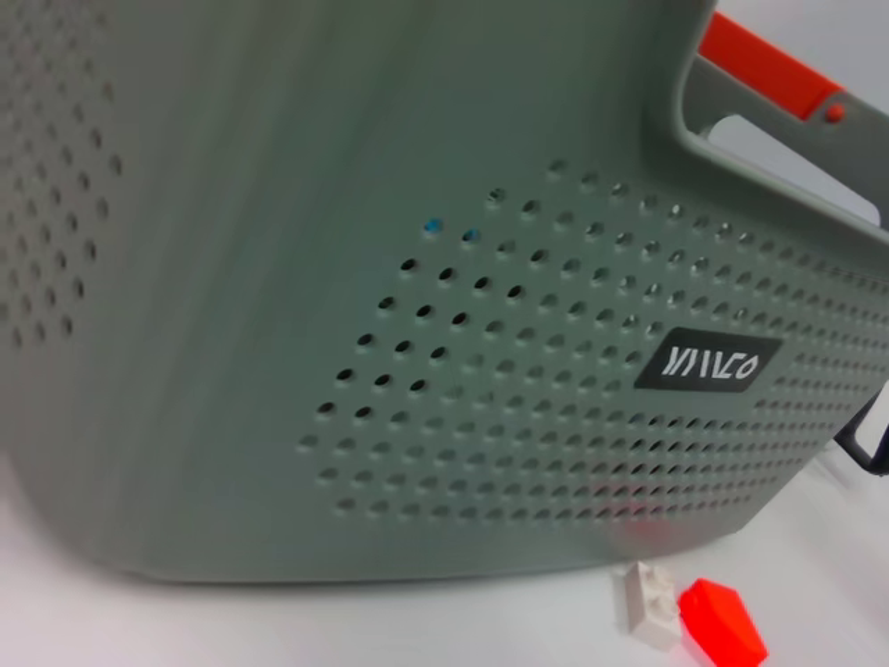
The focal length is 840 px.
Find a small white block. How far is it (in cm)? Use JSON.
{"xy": [647, 600], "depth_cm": 30.9}
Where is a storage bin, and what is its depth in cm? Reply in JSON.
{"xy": [417, 348], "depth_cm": 19.1}
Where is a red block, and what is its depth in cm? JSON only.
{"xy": [723, 626], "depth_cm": 31.5}
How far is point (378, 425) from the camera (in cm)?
20.2
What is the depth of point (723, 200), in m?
0.202
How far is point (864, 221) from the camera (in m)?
0.232
